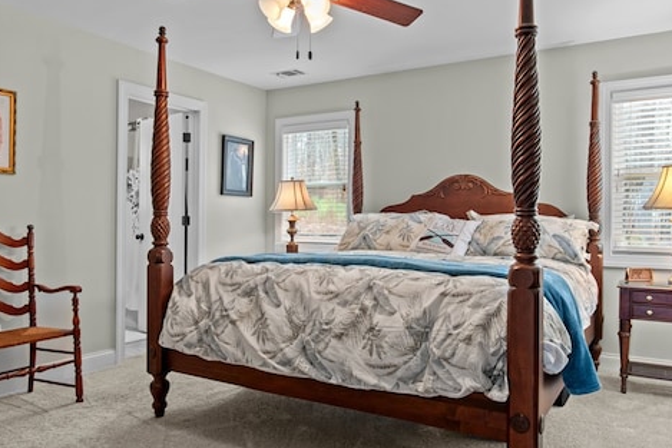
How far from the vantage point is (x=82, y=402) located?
3320 millimetres

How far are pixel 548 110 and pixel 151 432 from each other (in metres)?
3.54

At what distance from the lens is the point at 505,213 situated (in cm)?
426

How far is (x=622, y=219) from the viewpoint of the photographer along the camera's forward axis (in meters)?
4.01

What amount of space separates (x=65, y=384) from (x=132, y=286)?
2.22 meters

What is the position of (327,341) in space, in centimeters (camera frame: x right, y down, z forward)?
(-4, 52, 246)

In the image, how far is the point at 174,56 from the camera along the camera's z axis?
4.58 metres

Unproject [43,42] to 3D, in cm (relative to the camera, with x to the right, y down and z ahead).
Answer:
(-196, -122, 376)

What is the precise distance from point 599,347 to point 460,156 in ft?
6.03

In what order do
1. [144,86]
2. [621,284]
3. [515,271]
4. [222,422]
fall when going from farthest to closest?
1. [144,86]
2. [621,284]
3. [222,422]
4. [515,271]

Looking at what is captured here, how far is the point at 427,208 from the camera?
183 inches

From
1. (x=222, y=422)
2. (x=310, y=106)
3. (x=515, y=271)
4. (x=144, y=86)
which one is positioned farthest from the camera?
(x=310, y=106)

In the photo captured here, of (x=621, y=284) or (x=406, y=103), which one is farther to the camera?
(x=406, y=103)

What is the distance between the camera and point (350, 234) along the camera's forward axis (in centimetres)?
443

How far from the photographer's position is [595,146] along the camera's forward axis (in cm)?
388

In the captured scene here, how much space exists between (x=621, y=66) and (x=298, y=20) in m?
2.38

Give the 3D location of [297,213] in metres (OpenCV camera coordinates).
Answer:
(-0.39, -0.10, 5.59)

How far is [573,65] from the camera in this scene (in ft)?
13.6

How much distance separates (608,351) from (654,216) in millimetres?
1042

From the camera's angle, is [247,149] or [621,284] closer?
[621,284]

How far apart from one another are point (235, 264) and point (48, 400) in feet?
5.10

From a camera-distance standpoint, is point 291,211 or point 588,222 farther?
point 291,211

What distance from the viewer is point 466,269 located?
242 centimetres
